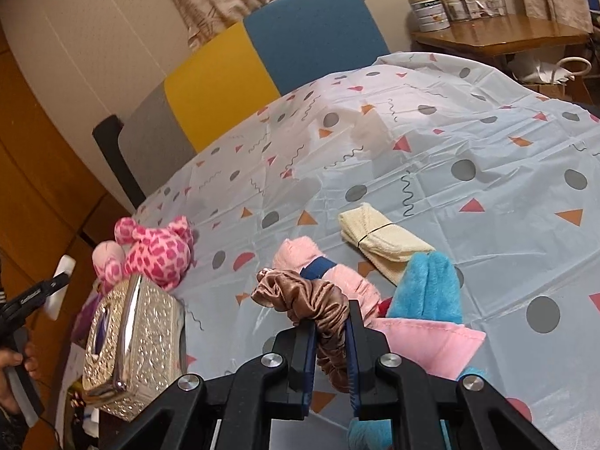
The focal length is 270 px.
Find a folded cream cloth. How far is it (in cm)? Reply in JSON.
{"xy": [380, 236], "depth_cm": 24.7}
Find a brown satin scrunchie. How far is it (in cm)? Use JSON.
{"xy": [305, 296], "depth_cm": 10.6}
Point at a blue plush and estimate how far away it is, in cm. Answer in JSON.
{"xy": [428, 289], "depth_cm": 15.6}
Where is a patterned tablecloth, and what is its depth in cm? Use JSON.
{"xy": [512, 175], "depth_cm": 24.7}
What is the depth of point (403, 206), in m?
0.29
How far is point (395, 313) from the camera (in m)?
0.16
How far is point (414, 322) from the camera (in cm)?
14.6
